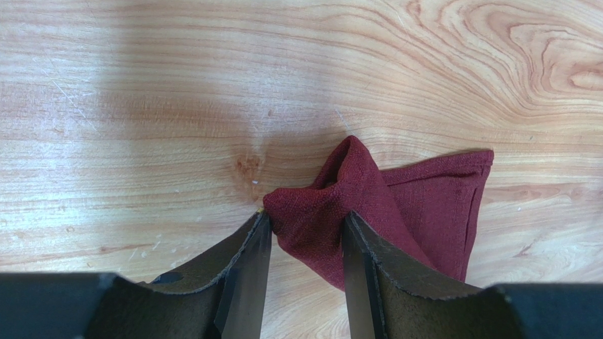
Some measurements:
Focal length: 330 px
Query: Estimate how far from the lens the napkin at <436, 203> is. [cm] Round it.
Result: 21
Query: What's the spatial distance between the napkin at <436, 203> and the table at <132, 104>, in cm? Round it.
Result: 18
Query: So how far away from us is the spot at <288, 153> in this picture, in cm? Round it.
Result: 16
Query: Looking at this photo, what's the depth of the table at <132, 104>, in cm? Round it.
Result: 12
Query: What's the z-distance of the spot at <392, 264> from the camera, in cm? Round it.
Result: 8
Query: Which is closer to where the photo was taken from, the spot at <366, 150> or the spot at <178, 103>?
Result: spot at <178, 103>
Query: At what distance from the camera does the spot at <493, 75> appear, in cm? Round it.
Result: 20
